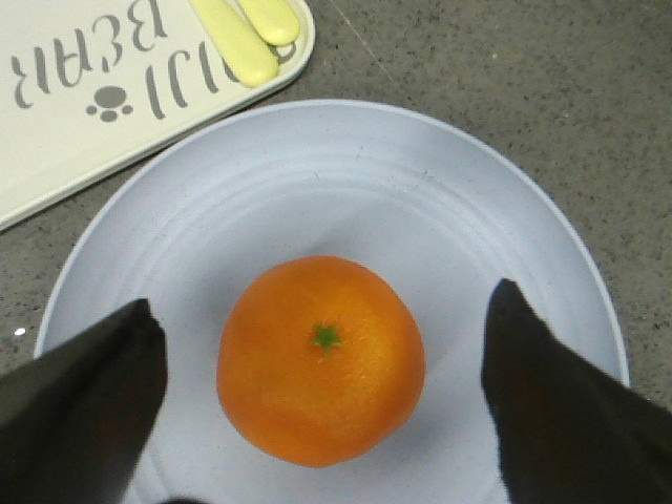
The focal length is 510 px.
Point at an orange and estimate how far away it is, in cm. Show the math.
Pixel: (320, 368)
Endpoints: (232, 423), (400, 299)
Size in pixels = √((400 - 232)² + (423 - 299)²) = 209 px
True size ≈ 7.0 cm
Depth = focal length · true size / size in pixels = 510 · 7.0 / 209 = 17.1 cm
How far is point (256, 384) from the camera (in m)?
0.164
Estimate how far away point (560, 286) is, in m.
0.223
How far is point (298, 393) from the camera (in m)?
0.161
